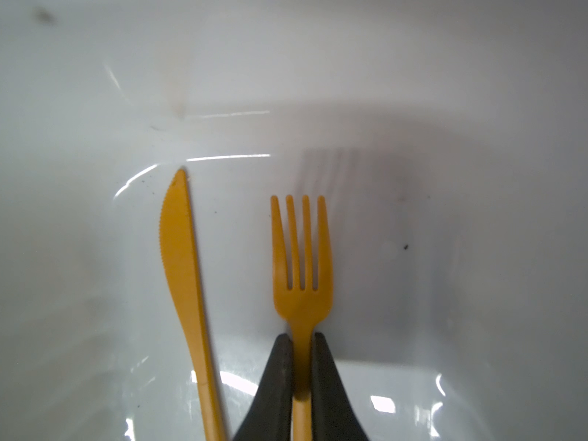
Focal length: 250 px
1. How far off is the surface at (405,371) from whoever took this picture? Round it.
10 cm
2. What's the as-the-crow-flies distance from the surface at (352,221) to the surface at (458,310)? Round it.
5 cm
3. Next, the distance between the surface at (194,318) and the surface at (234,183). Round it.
5 cm
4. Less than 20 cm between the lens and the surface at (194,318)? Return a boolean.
true
